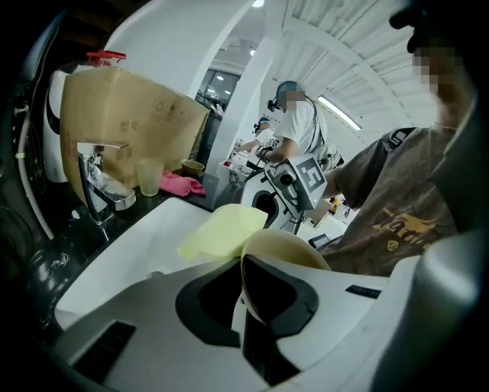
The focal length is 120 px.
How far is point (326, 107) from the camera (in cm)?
219.2
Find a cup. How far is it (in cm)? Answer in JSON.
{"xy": [149, 178], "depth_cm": 27.0}
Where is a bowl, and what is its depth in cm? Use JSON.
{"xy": [284, 247], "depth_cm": 13.9}
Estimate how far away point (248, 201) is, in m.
0.150
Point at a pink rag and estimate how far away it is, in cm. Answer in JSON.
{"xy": [179, 184], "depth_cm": 35.4}
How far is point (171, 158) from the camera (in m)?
0.462
